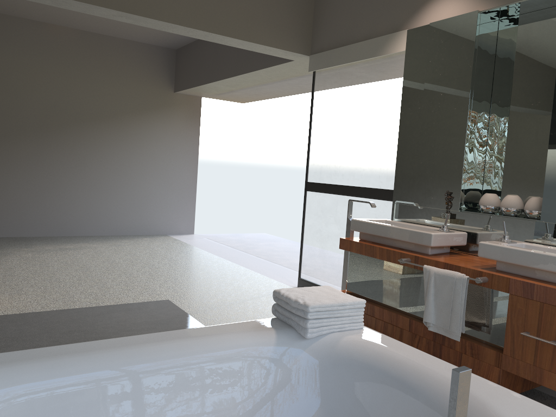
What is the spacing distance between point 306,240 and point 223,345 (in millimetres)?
5671

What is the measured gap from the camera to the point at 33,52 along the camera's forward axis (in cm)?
664

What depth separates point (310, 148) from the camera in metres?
7.66

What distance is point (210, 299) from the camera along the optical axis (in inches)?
167

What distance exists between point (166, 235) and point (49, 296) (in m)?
3.81

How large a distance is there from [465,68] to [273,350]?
235 centimetres

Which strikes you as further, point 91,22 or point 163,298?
point 91,22

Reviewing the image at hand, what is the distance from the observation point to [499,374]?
2.51m

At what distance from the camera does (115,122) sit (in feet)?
24.0

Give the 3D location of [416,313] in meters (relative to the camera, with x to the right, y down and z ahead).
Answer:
(0.87, 0.69, 3.03)

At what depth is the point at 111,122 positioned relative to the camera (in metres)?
7.29

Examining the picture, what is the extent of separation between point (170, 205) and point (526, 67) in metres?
5.95

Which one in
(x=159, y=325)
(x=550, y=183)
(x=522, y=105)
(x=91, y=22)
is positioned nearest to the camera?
(x=550, y=183)

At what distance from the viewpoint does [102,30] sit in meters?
6.90

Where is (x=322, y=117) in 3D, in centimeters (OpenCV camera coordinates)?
(69, -135, 749)

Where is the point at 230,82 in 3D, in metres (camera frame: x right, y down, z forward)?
(-0.64, -1.63, 6.46)

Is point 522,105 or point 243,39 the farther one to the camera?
point 243,39

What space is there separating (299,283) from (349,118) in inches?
118

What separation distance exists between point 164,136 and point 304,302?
625 cm

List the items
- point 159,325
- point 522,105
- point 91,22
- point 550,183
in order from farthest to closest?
point 91,22, point 159,325, point 522,105, point 550,183

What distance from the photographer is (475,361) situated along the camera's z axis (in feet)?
8.61

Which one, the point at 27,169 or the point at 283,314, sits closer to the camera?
the point at 283,314

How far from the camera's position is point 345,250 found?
12.5 feet
